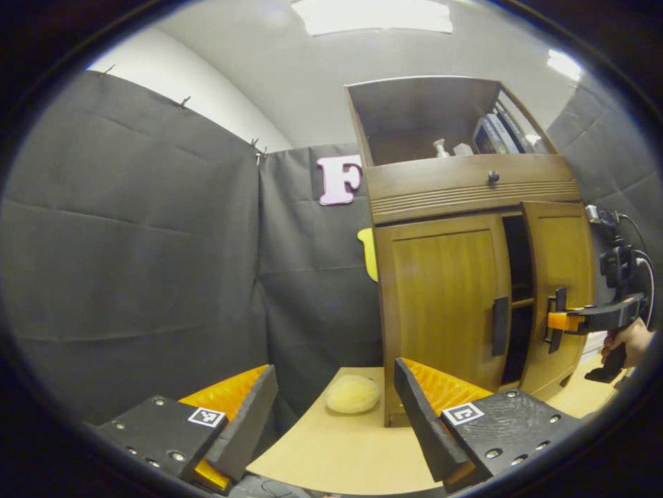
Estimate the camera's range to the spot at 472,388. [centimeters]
7 cm
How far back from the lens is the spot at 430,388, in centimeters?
9 cm
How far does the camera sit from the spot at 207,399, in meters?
0.07 m
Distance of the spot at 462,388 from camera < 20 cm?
Yep
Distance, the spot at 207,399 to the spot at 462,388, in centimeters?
12 cm
